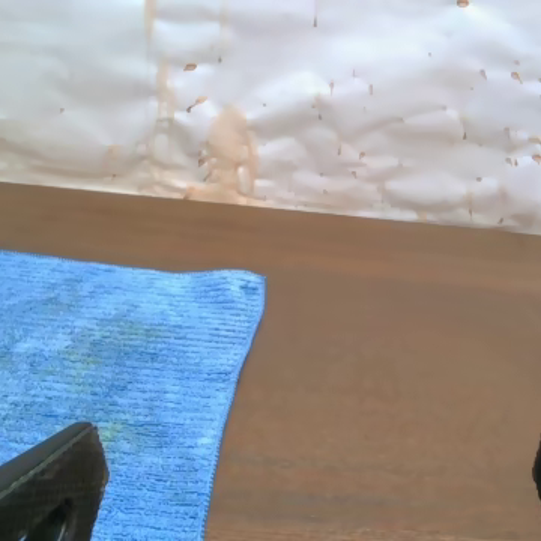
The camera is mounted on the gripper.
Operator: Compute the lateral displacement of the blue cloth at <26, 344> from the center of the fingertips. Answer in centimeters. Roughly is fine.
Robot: 22 cm to the left or so.
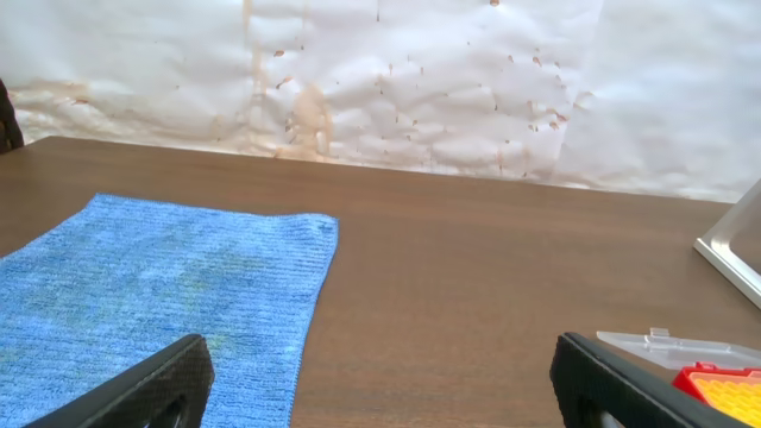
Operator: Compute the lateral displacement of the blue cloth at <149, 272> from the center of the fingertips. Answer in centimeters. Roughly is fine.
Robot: 22 cm to the left or so.
